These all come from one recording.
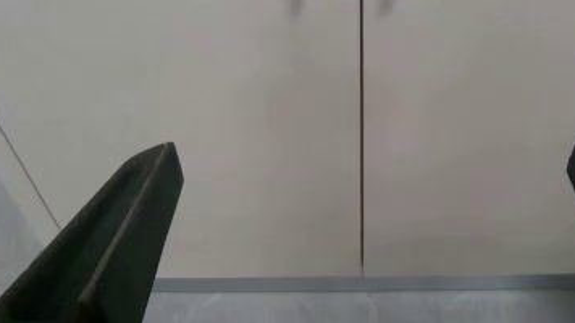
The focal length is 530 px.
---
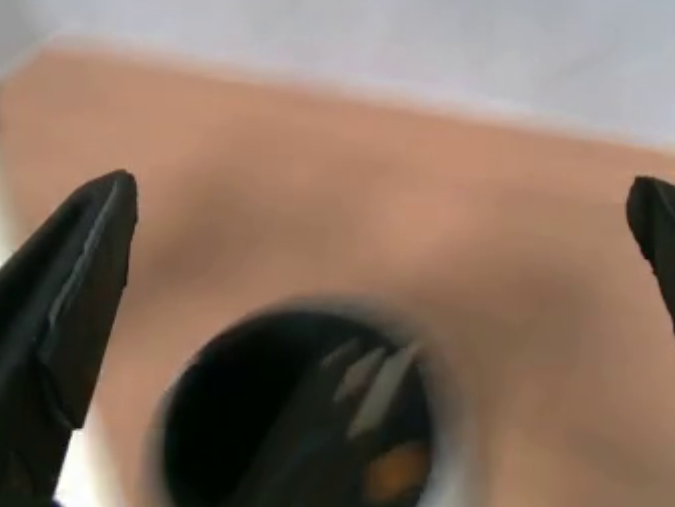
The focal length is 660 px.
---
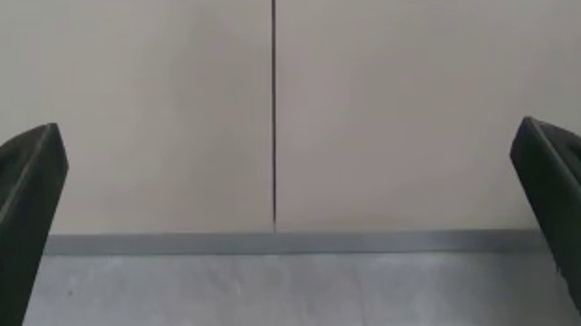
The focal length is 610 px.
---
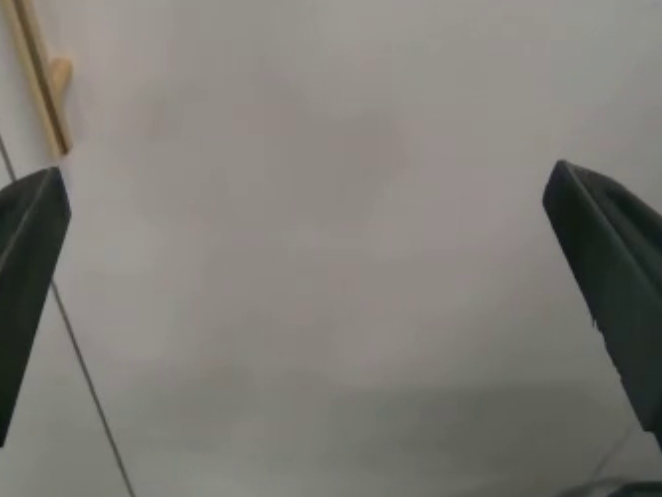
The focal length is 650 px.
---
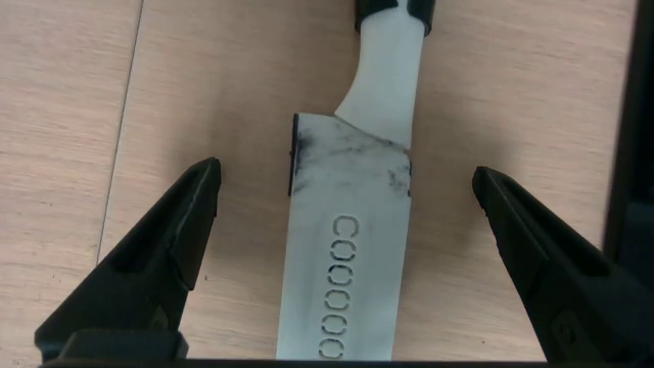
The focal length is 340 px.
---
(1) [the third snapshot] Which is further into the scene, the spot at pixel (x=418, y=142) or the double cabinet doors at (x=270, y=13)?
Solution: The spot at pixel (x=418, y=142) is further.
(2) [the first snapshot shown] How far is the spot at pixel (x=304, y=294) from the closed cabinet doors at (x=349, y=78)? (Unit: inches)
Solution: I get 18.8 inches.
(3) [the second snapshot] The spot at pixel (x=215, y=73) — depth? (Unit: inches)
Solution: Maybe 36.4 inches.
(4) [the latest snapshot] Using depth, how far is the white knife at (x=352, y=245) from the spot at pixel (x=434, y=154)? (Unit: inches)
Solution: Just about 2.0 inches.
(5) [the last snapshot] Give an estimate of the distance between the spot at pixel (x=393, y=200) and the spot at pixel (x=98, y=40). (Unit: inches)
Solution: Around 4.8 inches.
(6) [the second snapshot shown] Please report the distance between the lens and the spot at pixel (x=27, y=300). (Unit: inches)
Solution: Its depth is about 3.5 inches.
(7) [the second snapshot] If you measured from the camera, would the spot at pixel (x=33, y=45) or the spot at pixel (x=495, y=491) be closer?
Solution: the spot at pixel (x=495, y=491)
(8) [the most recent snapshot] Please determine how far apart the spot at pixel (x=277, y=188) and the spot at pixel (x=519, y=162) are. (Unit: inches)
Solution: Close to 3.8 inches.
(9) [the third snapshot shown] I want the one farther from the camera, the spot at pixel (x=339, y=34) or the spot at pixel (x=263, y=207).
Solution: The spot at pixel (x=263, y=207) is deeper.
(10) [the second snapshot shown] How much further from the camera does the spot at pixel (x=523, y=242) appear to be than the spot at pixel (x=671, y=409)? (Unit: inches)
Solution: 5.6 inches behind.
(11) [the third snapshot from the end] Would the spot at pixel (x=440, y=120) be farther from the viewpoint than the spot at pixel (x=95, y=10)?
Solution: yes
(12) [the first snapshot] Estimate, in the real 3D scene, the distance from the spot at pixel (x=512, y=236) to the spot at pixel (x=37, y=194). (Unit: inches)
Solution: Roughly 24.6 inches in a straight line.
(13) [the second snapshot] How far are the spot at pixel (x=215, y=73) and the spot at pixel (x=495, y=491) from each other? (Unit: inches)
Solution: ~26.8 inches
